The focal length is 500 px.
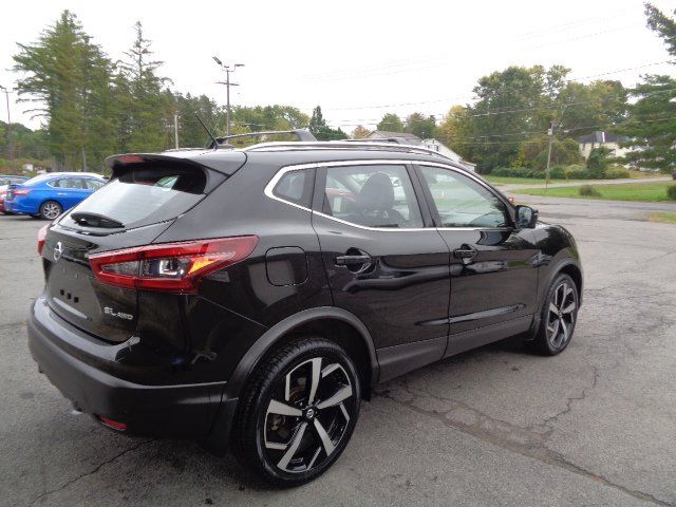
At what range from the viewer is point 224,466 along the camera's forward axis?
108 inches

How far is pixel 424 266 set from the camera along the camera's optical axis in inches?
121

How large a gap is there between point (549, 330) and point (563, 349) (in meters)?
0.35

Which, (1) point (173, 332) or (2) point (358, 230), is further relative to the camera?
(2) point (358, 230)

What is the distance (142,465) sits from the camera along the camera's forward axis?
2715 millimetres

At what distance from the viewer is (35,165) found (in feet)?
233

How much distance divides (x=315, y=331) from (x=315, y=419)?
458 millimetres

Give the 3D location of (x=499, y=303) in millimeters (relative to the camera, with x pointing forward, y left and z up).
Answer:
(3754, -1215, -379)

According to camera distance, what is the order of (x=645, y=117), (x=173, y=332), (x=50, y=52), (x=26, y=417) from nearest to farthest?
1. (x=173, y=332)
2. (x=26, y=417)
3. (x=645, y=117)
4. (x=50, y=52)

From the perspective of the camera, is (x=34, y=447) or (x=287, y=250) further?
(x=34, y=447)

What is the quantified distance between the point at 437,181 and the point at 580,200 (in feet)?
108

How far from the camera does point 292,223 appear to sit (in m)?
2.53

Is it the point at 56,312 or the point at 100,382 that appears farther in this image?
the point at 56,312

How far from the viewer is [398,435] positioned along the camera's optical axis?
3.08m

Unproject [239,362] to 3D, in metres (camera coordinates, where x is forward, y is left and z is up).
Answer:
(2.29, 0.45, -0.50)

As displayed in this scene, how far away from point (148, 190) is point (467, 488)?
2279 millimetres

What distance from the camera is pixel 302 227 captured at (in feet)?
8.38

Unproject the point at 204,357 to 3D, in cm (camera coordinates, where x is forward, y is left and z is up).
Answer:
(220, 59, -46)

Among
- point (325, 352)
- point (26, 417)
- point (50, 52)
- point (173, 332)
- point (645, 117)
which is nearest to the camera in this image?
point (173, 332)

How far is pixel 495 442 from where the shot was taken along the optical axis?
302cm

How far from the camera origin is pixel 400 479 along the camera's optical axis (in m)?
2.64

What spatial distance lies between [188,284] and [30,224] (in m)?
14.3

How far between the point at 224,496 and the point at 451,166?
8.48ft
